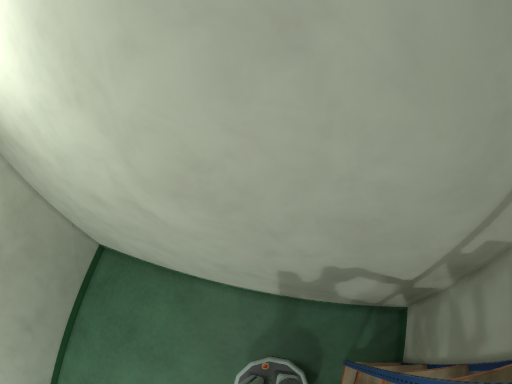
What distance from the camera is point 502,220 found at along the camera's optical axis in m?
0.443

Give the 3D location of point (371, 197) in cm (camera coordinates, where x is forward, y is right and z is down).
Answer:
(54.1, 28.9, 1.4)

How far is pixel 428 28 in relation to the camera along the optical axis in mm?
210

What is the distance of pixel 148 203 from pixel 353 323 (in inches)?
66.99

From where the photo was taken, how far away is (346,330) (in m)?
1.532

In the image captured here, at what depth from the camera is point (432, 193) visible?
0.465 m

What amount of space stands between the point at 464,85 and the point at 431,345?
147.7 cm

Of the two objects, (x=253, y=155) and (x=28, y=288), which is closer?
(x=253, y=155)

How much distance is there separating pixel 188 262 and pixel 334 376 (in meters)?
1.412

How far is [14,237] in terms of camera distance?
1.231 meters

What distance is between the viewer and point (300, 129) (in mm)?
436

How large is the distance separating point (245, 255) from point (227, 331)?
103.1 centimetres

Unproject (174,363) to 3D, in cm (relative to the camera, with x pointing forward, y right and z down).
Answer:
(153.5, -68.8, 144.8)

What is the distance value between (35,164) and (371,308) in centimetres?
259.0

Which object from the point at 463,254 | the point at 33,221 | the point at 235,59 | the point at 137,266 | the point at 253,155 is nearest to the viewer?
the point at 235,59

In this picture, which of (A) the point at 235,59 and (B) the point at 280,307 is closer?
(A) the point at 235,59

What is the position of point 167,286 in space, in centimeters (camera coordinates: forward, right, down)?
(198.7, -83.3, 89.0)

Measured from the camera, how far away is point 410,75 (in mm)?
281

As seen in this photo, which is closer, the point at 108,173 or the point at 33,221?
the point at 108,173

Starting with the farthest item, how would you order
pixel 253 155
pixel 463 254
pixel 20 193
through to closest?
pixel 20 193, pixel 463 254, pixel 253 155

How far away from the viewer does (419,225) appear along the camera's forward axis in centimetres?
58.0

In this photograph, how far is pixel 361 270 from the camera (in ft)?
3.114

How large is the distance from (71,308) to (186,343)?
144.1 cm
